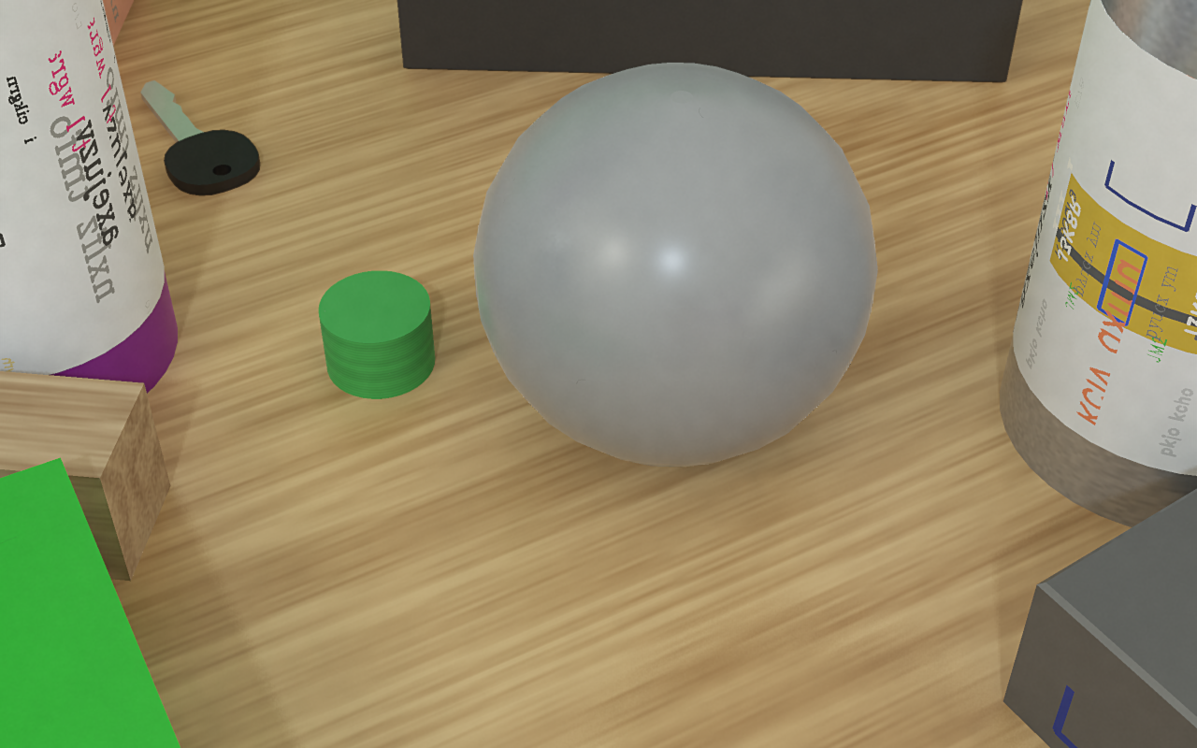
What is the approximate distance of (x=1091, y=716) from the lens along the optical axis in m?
0.235

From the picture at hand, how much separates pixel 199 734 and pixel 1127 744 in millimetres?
137

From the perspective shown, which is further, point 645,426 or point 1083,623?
point 645,426

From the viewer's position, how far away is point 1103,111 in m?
0.244

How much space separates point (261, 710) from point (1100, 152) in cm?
15.4

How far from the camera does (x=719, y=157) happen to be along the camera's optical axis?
248 millimetres

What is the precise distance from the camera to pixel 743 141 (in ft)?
0.821

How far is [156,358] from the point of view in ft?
0.997

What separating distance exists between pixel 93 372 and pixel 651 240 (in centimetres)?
11.0

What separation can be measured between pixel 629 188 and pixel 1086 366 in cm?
8.2

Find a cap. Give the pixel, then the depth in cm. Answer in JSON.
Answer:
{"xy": [377, 334], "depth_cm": 29.5}

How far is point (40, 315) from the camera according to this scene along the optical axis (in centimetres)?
27.7

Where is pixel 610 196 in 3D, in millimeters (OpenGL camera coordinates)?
(2, 27, -247)

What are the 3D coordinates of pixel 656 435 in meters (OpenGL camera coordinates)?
(0.009, -0.010, -0.259)

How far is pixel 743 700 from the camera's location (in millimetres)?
254

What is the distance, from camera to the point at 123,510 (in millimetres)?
266

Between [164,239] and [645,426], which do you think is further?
[164,239]

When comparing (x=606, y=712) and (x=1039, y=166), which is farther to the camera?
(x=1039, y=166)

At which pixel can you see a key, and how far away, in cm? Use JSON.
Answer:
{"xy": [200, 150], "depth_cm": 35.6}
